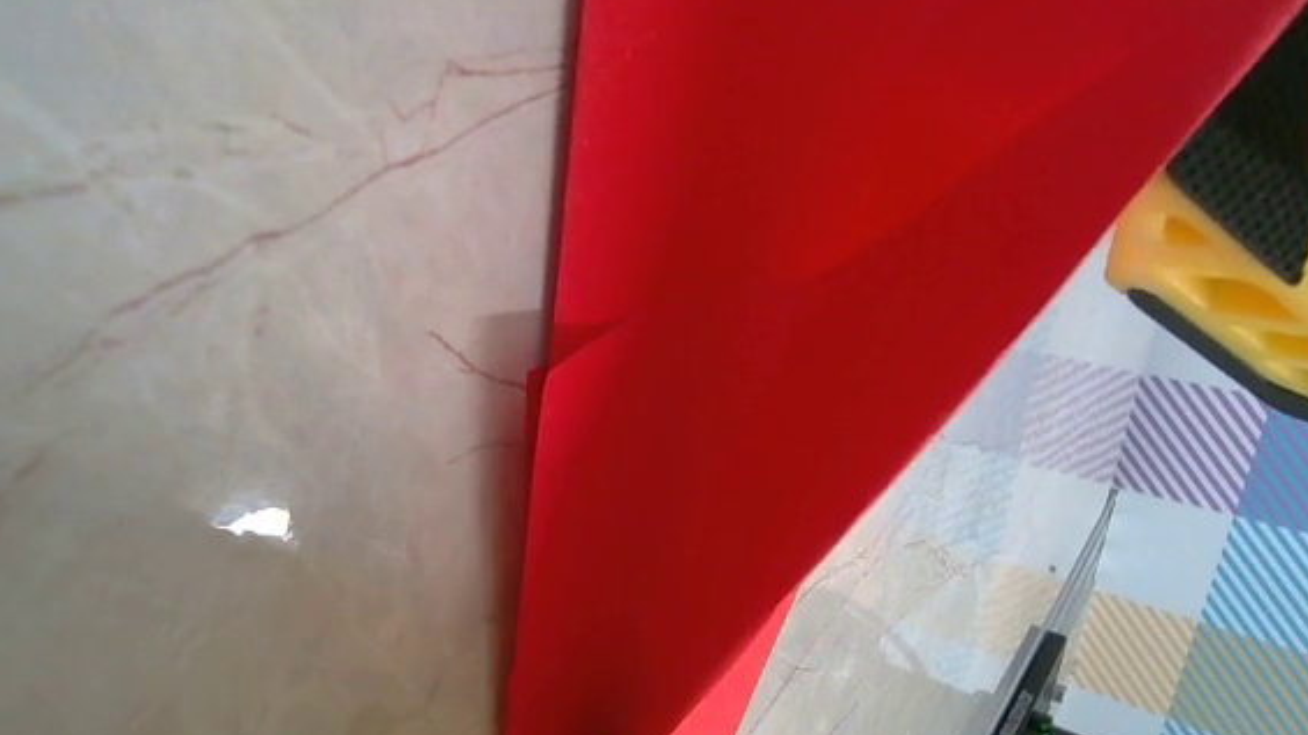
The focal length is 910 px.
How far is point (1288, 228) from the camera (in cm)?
7.7
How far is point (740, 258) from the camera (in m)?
0.07
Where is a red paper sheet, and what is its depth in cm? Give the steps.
Location: (863, 117)
Edges: (582, 25), (984, 370)
Span in the image = √((984 − 582)² + (370 − 25)²) = 530 px
Real span ≈ 3.7 cm
Distance = focal length × real span / span in the image = 910 × 3.7 / 530 = 6.4 cm
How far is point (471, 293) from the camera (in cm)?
6.5
